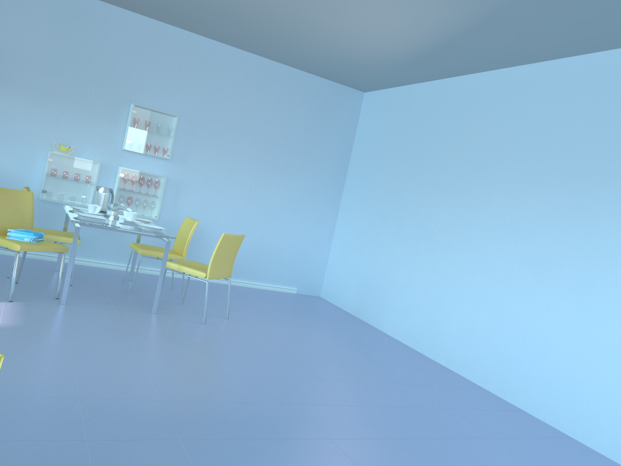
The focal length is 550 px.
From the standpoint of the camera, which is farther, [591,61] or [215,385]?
[591,61]

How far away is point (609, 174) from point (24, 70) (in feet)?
15.9

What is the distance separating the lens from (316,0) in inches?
158

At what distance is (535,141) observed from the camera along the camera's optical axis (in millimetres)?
4073

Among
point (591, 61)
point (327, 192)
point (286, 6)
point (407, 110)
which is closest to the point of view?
point (591, 61)

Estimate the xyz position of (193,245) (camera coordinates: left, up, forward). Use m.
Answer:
(1.25, -0.13, 5.88)

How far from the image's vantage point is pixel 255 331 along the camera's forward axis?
423 centimetres

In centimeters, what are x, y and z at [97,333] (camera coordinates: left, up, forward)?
(129, -61, 333)

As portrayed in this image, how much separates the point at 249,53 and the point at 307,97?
807 mm

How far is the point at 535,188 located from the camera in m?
3.94

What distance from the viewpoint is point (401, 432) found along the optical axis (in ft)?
9.13

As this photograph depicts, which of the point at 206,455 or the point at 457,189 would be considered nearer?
the point at 206,455

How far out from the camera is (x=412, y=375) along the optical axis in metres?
3.93

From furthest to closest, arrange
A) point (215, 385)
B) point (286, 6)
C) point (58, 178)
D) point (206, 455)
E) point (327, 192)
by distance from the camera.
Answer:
point (327, 192) > point (58, 178) > point (286, 6) > point (215, 385) > point (206, 455)

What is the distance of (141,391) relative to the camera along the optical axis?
8.52 feet

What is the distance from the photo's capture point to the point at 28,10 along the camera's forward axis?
4.92 meters

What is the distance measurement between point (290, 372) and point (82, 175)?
9.92 feet

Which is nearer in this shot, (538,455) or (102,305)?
(538,455)

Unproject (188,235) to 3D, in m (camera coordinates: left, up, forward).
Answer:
(1.06, -0.02, 4.81)

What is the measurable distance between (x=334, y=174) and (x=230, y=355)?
3476mm

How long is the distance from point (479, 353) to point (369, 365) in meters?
0.86

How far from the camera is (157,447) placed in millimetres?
2088

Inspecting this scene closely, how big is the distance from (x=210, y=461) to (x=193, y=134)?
4197 millimetres
